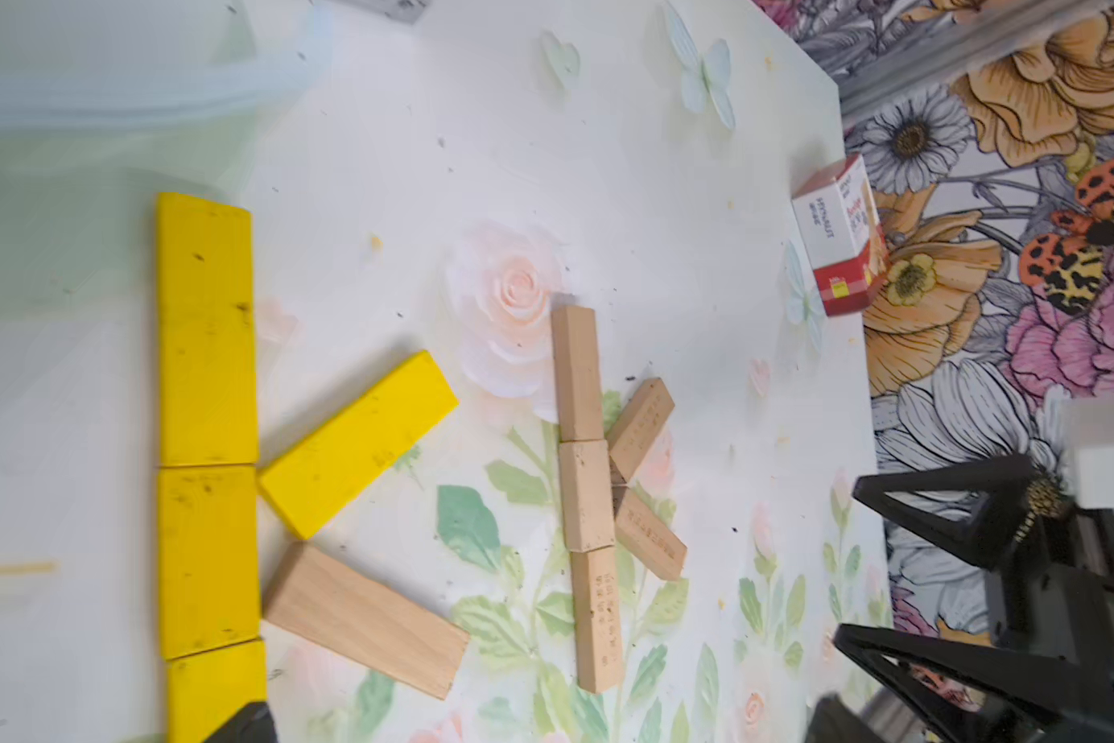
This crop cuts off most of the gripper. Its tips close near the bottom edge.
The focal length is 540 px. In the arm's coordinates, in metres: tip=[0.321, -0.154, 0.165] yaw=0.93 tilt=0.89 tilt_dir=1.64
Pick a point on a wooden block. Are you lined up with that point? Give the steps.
Wooden block: pixel (332, 606)
Going straight down, the gripper lands at: (281, 593)
Gap right in the image ~ 0.019 m
Gap up in the image ~ -0.007 m
Image right, in the arm's axes = (cos(yaw), sin(yaw)) = (cos(0.93), sin(0.93)) = (0.598, 0.802)
Image up, in the arm's axes = (-sin(yaw), cos(yaw)) = (-0.802, 0.598)
Move = gap right * image right + gap up * image up = 0.019 * (0.598, 0.802) + (-0.007) * (-0.802, 0.598) = (0.017, 0.011) m
New position = tip + move = (0.321, -0.154) + (0.017, 0.011) = (0.338, -0.143) m
Distance to move = sqrt(0.017**2 + 0.011**2) = 0.02025 m
Lined up (within 0.02 m)? 0.02025 >= 0.02, so no
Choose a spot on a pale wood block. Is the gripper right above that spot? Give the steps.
Pale wood block: pixel (594, 575)
Going straight down, the gripper lands at: (281, 593)
Gap right in the image ~ 0.169 m
Gap up in the image ~ -0.016 m (as if seen from straight overhead; perspective puts the point's pixel above the landing spot)
Image right, in the arm's axes = (cos(yaw), sin(yaw)) = (cos(0.93), sin(0.93)) = (0.598, 0.802)
Image up, in the arm's axes = (-sin(yaw), cos(yaw)) = (-0.802, 0.598)
Move = gap right * image right + gap up * image up = 0.169 * (0.598, 0.802) + (-0.016) * (-0.802, 0.598) = (0.114, 0.126) m
New position = tip + move = (0.321, -0.154) + (0.114, 0.126) = (0.435, -0.028) m
Distance to move = sqrt(0.114**2 + 0.126**2) = 0.170 m
Lined up (within 0.02 m)? 0.170 >= 0.02, so no
